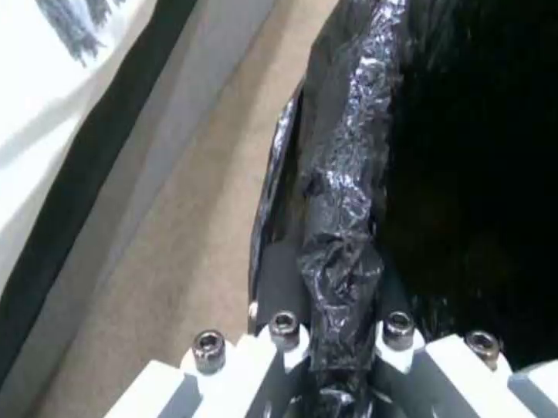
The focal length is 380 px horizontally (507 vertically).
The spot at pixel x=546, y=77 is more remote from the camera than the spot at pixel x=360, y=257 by 7.8 centimetres.
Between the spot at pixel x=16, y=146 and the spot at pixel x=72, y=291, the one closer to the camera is the spot at pixel x=16, y=146.
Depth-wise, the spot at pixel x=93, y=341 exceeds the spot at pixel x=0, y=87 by 31.5 centimetres.
